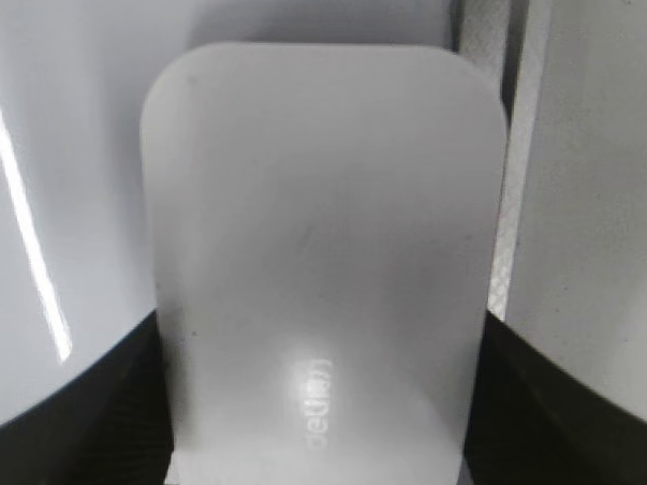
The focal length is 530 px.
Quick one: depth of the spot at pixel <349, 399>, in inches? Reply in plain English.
4.0 inches, roughly.
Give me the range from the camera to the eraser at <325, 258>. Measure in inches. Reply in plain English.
Close to 3.6 inches.
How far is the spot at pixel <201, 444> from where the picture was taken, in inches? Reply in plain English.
The spot at pixel <201, 444> sits about 4.1 inches away.
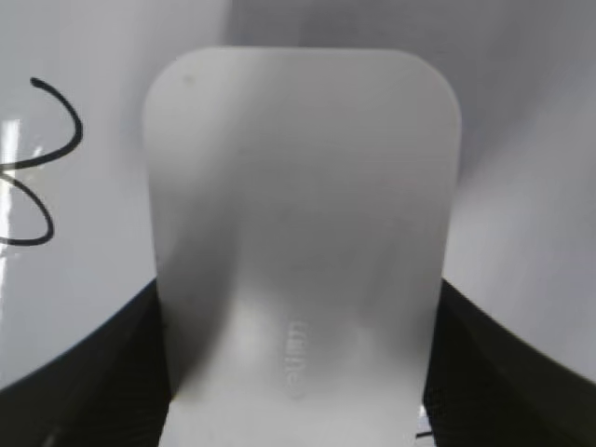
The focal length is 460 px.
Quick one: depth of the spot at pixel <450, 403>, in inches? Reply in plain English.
3.6 inches, roughly.
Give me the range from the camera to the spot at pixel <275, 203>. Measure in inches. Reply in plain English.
Close to 3.5 inches.
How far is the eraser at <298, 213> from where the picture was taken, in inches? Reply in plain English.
The eraser at <298, 213> sits about 3.5 inches away.
